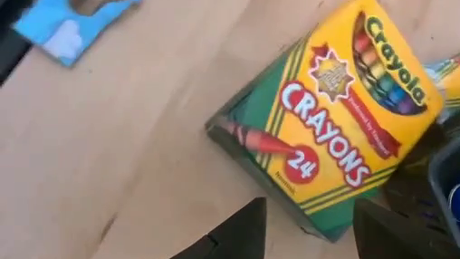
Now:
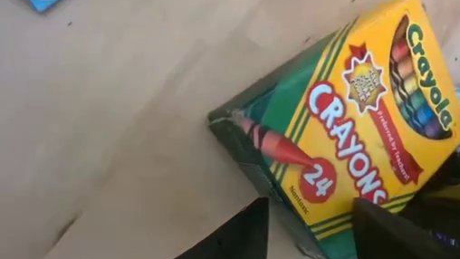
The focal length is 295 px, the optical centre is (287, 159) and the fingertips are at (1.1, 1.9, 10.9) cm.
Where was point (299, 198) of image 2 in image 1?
[286, 181]
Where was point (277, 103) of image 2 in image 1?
[254, 106]
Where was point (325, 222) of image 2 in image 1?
[313, 199]
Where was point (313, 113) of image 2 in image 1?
[288, 109]
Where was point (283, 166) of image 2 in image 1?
[268, 156]
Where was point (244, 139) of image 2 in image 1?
[232, 138]
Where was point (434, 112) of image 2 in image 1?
[405, 91]
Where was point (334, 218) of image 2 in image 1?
[321, 195]
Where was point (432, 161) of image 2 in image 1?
[410, 135]
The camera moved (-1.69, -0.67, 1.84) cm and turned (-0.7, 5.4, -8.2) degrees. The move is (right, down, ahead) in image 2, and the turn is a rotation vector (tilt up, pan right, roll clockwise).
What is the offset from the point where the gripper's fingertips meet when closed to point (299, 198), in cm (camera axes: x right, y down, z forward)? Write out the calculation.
Same point in image 1: (286, 181)
Lens distortion: small
With the camera's turn undone = (286, 181) rotated by (0.7, -5.4, 8.2) degrees = (255, 175)
Parallax in x = 255 - 299 = -44 px
Pixels from centre = 255 - 287 = -32 px
Depth = (focal length * move right - pixels from centre * move ahead) / parallax = (295 * (-1.69) - (-32) * 1.84) / (-44) = (-498.55 - (-58.88)) / (-44) = -439.67 / (-44) = 10.0 cm
Right of the camera = (x - centre x) * depth / focal length = (299 - 287) * 10.0 / 295 = 0.4 cm
Down from the camera = (y - centre y) * depth / focal length = (198 - 159) * 10.0 / 295 = 1.3 cm
Offset = (right, down, depth) - fingertips = (0.4, 1.3, 10.0) - (1.1, 1.9, 10.9) = (-0.7, -0.6, -0.9) cm
Between the fingers? yes
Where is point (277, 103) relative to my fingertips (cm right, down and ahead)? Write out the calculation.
Same point in image 1: (254, 106)
Lens distortion: small
With the camera's turn undone = (254, 106) rotated by (0.7, -5.4, 8.2) degrees = (234, 95)
Parallax in x = 234 - 277 = -43 px
Pixels from centre = 234 - 287 = -53 px
Depth = (focal length * move right - pixels from centre * move ahead) / parallax = (295 * (-1.69) - (-53) * 1.84) / (-43) = (-498.55 - (-97.52)) / (-43) = -401.03 / (-43) = 9.3 cm
Right of the camera = (x - centre x) * depth / focal length = (277 - 287) * 9.3 / 295 = -0.3 cm
Down from the camera = (y - centre y) * depth / focal length = (103 - 159) * 9.3 / 295 = -1.8 cm
Offset = (right, down, depth) - fingertips = (-0.3, -1.8, 9.3) - (1.1, 1.9, 10.9) = (-1.4, -3.7, -1.6) cm
Between the fingers? no
